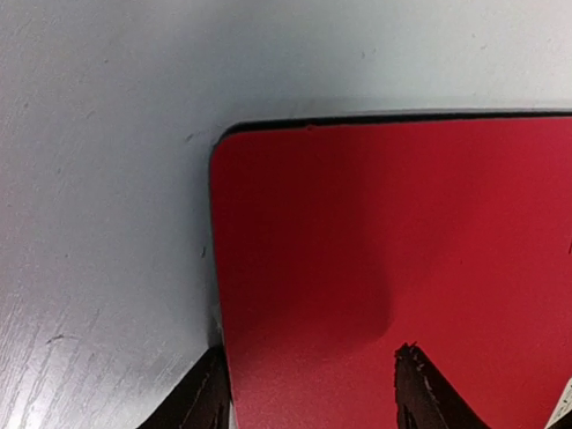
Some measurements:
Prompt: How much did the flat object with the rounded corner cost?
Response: I can't tell its price from the photo.

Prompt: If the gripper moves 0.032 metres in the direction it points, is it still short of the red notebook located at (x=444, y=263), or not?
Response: No.

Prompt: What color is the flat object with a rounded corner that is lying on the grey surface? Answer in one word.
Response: Red

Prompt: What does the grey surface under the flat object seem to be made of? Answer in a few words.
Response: Possibly scuffed metal or painted board

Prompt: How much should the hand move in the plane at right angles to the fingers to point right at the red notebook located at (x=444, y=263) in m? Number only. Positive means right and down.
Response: (+0.034, -0.019)

